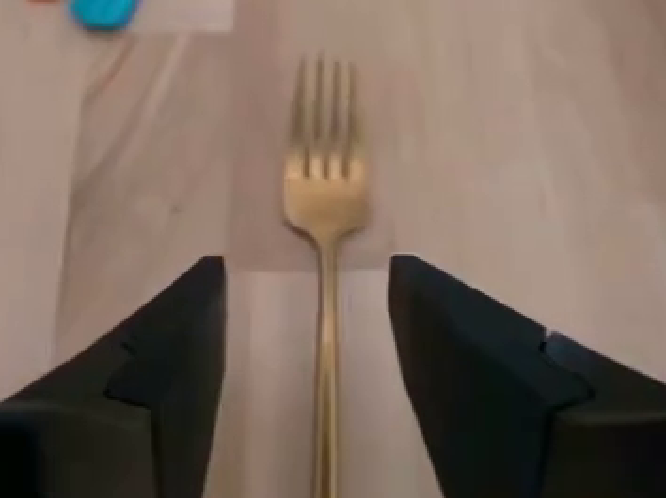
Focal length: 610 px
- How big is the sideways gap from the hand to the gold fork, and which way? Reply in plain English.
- Compared with the fingertips, the gold fork sits off to the side by 0.8 cm to the right.
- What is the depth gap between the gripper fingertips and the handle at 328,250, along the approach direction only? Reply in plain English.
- In the gripper's forward direction, the gap from the tips to the handle at 328,250 measures 5.2 cm.
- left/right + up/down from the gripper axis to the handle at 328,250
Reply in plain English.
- The in-plane displacement from the gripper axis to the handle at 328,250 amounts to 0.8 cm to the right and 2.3 cm down.
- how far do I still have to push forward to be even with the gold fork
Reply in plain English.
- Ignoring sideways offset, the gold fork is ahead of the fingertips along the approach axis by 7.3 cm.
